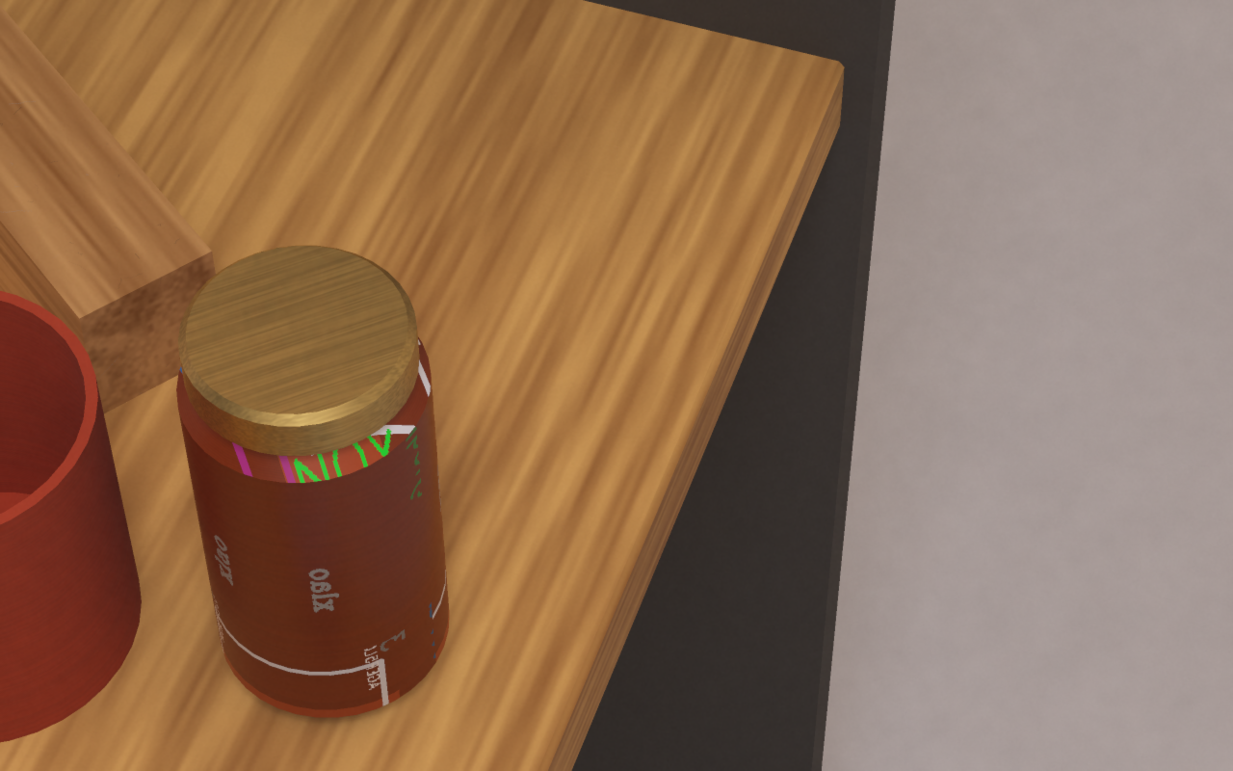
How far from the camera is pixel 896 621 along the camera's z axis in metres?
1.626

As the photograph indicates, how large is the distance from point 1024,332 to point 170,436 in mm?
984

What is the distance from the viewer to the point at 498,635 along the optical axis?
2.626ft

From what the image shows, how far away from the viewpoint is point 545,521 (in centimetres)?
82.5

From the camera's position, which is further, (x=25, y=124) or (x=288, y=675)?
(x=25, y=124)

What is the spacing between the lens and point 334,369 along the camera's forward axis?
696mm

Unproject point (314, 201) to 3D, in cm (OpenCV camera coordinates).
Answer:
(-9.1, -5.5, 90.1)

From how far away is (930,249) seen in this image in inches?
70.83

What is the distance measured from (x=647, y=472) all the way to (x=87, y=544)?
16.6cm

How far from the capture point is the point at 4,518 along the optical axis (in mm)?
717

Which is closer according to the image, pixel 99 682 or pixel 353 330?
pixel 353 330

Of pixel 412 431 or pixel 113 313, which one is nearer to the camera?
pixel 412 431

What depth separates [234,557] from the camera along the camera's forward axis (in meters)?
0.733

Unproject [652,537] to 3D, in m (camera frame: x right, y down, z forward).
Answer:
(0.010, 0.042, 0.832)

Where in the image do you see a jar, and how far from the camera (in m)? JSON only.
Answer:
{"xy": [315, 478], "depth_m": 0.700}

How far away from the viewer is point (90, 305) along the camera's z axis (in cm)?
81.9

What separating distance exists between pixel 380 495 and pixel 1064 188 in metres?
1.174

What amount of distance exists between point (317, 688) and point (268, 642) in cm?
2.0
